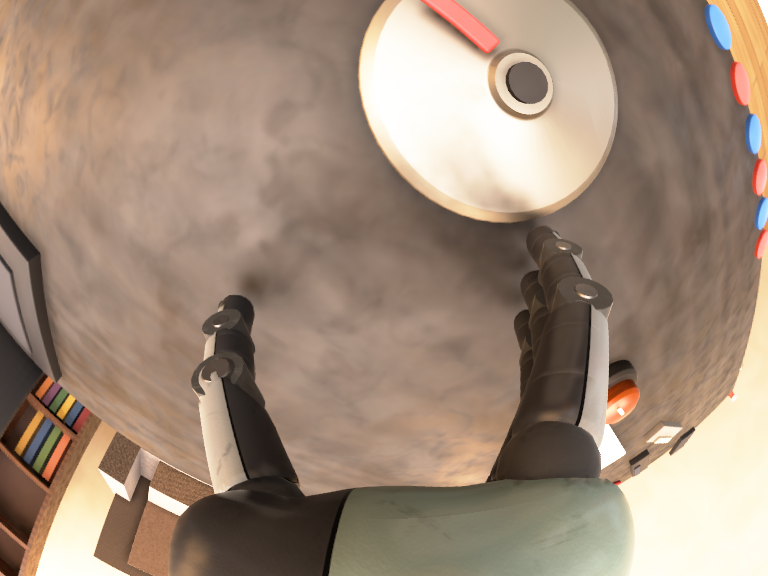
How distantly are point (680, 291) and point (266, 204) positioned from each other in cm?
30.6

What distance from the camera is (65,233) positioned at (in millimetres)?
122

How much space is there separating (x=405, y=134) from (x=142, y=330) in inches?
8.63

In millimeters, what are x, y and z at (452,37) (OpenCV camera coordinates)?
(24, -89, 76)

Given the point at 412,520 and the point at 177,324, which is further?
the point at 177,324

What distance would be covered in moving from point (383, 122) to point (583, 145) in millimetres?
86

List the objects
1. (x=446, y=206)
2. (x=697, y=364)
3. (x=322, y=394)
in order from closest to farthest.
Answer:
(x=446, y=206), (x=322, y=394), (x=697, y=364)

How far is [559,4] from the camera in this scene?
0.064 meters

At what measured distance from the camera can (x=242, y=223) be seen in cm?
13.0

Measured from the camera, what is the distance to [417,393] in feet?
0.639

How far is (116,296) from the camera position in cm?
15.1

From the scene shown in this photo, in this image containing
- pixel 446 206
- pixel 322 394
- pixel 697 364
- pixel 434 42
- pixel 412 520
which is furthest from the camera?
pixel 697 364

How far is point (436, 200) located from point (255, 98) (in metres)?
0.091

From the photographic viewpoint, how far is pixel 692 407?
0.961 feet

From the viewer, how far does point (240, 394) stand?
0.255 feet

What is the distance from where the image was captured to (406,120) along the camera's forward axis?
0.095m

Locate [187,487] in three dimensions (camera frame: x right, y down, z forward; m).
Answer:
(-0.849, 0.862, 0.861)

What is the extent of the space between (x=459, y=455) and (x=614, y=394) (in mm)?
157

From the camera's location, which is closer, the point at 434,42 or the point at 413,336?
the point at 434,42

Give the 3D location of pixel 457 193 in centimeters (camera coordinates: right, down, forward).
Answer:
(2.9, -3.8, 11.1)

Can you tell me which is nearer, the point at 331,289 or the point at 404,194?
the point at 404,194

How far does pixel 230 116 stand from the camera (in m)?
0.103

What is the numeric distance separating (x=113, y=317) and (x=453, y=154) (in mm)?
257
